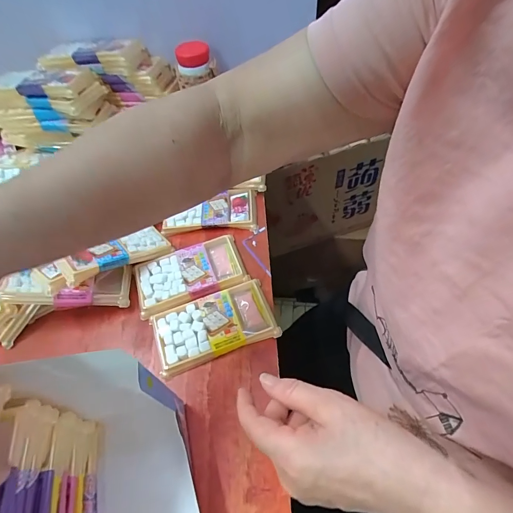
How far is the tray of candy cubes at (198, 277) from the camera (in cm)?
44.4
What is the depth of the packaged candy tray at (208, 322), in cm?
39.8
